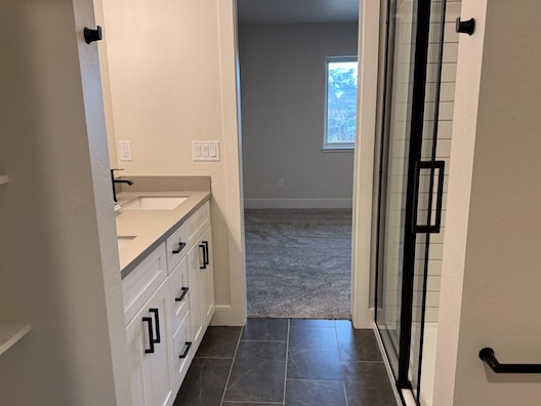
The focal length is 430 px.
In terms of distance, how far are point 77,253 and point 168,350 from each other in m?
0.90

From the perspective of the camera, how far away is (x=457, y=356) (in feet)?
3.62

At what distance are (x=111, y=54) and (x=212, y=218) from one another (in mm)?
1119

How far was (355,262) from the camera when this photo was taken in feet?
8.84

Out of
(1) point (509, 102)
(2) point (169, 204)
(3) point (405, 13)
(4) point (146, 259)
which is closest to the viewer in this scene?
(1) point (509, 102)

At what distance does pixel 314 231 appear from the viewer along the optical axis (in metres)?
5.09

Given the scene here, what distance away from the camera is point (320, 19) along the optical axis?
214 inches

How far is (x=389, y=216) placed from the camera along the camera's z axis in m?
2.40

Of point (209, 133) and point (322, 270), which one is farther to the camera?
point (322, 270)

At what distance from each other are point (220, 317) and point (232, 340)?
227 millimetres

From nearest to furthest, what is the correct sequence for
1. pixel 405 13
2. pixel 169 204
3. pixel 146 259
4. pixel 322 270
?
pixel 146 259, pixel 405 13, pixel 169 204, pixel 322 270

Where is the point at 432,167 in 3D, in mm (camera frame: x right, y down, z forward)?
(634, -137, 1695)

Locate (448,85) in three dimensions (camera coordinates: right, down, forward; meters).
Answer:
(0.85, -0.56, 2.09)

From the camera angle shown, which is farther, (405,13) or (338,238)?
(338,238)

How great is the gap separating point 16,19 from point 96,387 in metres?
0.95

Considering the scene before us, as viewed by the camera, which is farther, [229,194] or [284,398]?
[229,194]

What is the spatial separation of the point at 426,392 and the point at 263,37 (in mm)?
4937

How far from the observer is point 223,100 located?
2521 mm

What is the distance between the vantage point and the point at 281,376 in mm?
2261

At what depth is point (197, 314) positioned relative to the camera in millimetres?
2366

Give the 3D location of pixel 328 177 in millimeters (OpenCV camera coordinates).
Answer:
(813, -349, 6090)

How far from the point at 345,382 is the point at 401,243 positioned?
0.77 m

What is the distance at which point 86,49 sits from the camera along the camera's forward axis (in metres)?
1.04
